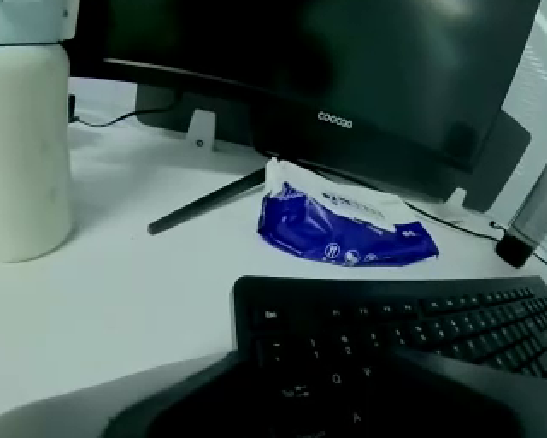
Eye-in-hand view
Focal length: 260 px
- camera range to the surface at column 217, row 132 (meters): 0.392
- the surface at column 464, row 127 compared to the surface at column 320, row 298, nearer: surface at column 320, row 298
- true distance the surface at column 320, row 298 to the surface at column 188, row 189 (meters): 0.209
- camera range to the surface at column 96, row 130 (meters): 0.343
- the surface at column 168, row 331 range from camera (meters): 0.139
